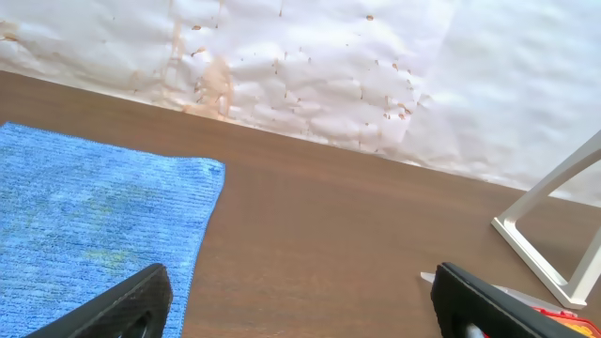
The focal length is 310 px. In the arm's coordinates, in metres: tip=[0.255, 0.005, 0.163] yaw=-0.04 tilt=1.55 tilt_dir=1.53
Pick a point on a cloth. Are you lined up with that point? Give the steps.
Cloth: pixel (85, 236)
Spot straight below the gripper: below the picture
Offset right in the picture ≈ -0.172 m
Offset up in the picture ≈ 0.143 m
Picture right, in the arm's axes = (cos(yaw), sin(yaw)) = (cos(-0.04), sin(-0.04)) = (0.999, -0.040)
Picture up, in the arm's axes = (-sin(yaw), cos(yaw)) = (0.040, 0.999)
Move = offset right × picture right + offset up × picture up = -0.172 × (0.999, -0.040) + 0.143 × (0.040, 0.999) = (-0.166, 0.150) m
Goal = tip + move = (0.255, 0.005) + (-0.166, 0.150) = (0.089, 0.155) m
Distance to move = √((-0.166)² + 0.150²) = 0.224 m
Lined up (within 0.02 m)? 0.224 ≥ 0.02, so no
